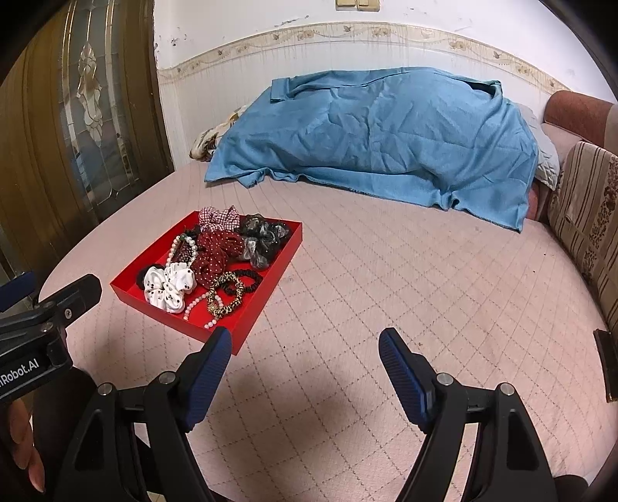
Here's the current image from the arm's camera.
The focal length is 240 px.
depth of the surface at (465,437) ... 0.146 m
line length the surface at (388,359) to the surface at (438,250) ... 0.350 m
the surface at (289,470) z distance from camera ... 0.147 m
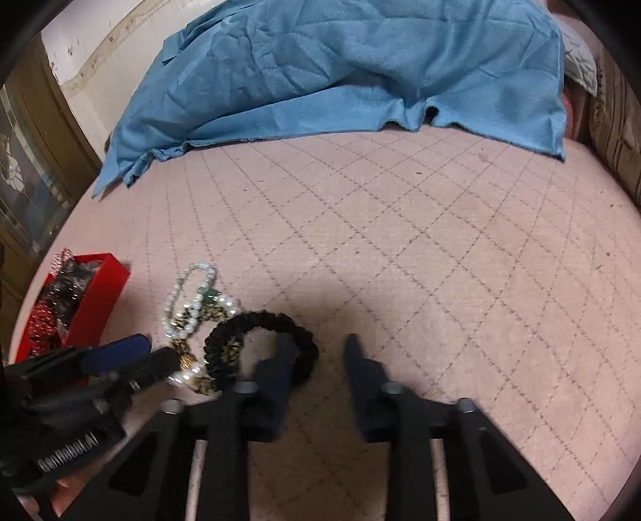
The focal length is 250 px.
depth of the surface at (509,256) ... 0.131 m
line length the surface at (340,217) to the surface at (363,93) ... 0.243 m
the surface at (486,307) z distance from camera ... 0.118 m
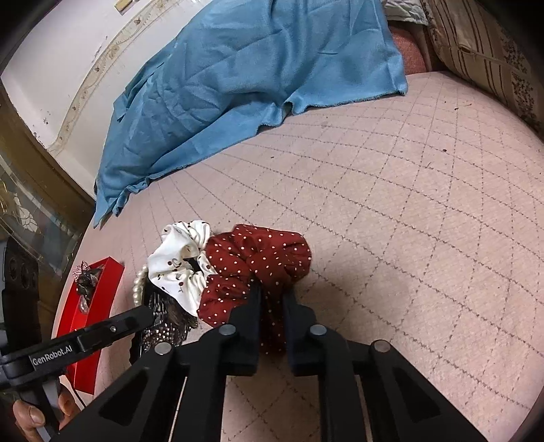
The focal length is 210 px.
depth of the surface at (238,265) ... 0.134 m
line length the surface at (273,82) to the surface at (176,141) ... 0.261 m
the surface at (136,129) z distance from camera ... 0.420 m
